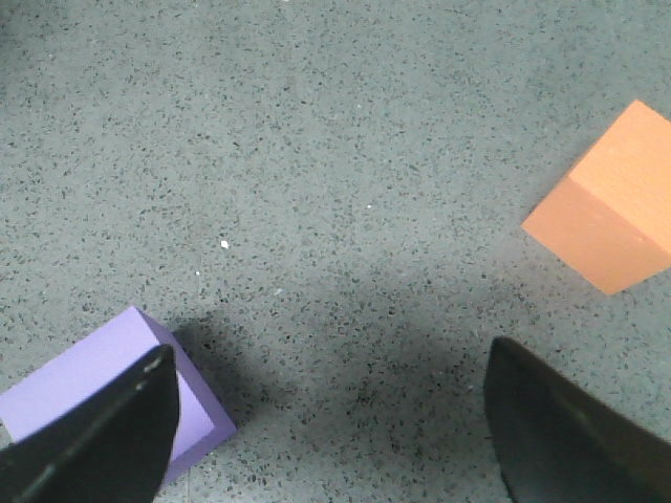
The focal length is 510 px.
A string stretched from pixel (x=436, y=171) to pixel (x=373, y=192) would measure 4.0cm.
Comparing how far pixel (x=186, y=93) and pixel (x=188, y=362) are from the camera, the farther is pixel (x=186, y=93).
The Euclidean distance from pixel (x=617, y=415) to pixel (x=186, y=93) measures 29.2cm.
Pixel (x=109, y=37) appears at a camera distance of 32.8cm.
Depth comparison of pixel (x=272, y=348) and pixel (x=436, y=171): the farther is pixel (x=436, y=171).
